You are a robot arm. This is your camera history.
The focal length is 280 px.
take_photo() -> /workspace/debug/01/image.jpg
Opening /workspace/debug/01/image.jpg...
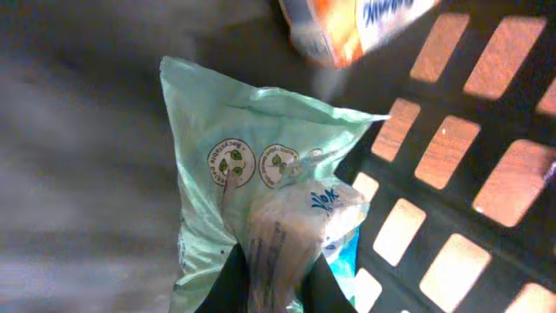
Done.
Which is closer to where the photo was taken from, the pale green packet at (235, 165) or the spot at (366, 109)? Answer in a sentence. Out of the pale green packet at (235, 165) and the spot at (366, 109), closest to the camera is the pale green packet at (235, 165).
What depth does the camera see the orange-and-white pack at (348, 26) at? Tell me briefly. The depth of the orange-and-white pack at (348, 26) is 88 mm.
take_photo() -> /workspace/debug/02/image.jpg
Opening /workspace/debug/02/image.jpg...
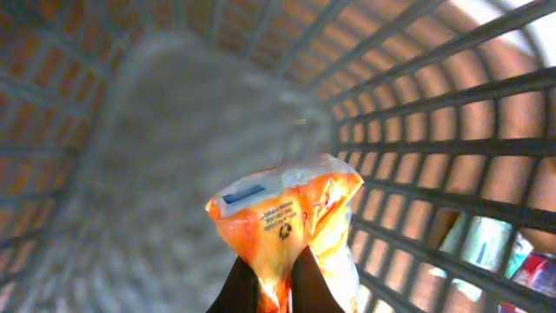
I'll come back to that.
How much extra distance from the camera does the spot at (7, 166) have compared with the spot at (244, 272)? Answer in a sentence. The depth of the spot at (7, 166) exceeds that of the spot at (244, 272) by 110 mm.
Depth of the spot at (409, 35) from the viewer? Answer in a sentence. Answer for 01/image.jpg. Measured from the camera, the spot at (409, 35) is 119 mm away.
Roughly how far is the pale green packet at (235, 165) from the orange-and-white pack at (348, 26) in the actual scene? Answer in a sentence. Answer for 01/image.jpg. The distance of the pale green packet at (235, 165) from the orange-and-white pack at (348, 26) is about 58 mm.
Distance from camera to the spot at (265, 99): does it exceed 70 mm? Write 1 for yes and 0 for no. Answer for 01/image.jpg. 1
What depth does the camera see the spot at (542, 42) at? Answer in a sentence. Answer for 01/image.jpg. In camera coordinates, the spot at (542, 42) has a depth of 87 mm.
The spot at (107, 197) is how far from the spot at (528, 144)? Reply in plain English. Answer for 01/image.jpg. Straight-line distance, the spot at (528, 144) to the spot at (107, 197): 144 mm.
